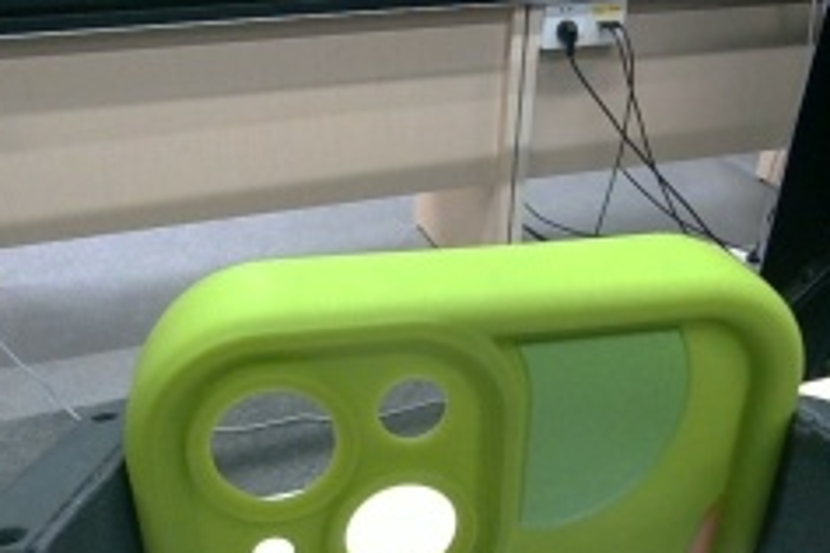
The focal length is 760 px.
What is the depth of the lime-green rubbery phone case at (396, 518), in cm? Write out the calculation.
True size: about 7.3 cm
Edges: (141, 518), (761, 518)
Size in pixels = 761 - 141 = 620 px
Distance = focal length * true size / size in pixels = 760 * 7.3 / 620 = 8.9 cm
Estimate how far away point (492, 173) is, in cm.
160.8
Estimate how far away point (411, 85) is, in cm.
145.0
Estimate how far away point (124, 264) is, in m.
2.120
